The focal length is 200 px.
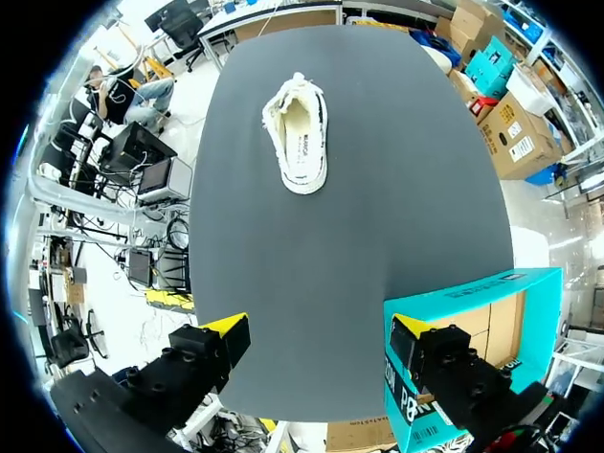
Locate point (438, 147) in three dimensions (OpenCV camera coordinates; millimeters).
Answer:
(281, -174, 327)

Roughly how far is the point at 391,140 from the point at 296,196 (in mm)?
220

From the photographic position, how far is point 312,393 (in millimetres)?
272

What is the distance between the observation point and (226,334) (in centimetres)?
8.3

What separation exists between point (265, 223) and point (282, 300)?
0.133 metres

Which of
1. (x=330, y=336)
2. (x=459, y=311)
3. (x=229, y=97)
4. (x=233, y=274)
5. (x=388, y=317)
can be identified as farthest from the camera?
(x=229, y=97)

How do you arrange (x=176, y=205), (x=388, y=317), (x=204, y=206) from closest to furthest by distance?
(x=388, y=317) < (x=204, y=206) < (x=176, y=205)

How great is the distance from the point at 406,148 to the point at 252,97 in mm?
377

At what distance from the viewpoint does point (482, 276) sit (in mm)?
264

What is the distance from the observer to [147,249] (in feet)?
2.905

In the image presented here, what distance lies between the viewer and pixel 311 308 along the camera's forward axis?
1.004 ft

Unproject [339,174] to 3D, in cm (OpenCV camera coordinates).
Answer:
(6.4, -9.1, 34.2)

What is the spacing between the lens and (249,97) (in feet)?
1.370

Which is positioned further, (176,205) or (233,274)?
(176,205)

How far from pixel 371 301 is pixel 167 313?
5.003 feet

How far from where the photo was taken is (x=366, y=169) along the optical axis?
338 millimetres

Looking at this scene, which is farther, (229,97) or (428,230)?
(229,97)

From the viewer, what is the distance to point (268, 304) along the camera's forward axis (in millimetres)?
318

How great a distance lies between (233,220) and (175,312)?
1.284m

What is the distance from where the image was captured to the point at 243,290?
32.9 centimetres

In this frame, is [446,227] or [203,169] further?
[203,169]

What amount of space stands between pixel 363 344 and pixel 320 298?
0.110 m

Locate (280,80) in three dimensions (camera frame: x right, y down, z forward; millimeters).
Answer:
(-61, -373, 415)
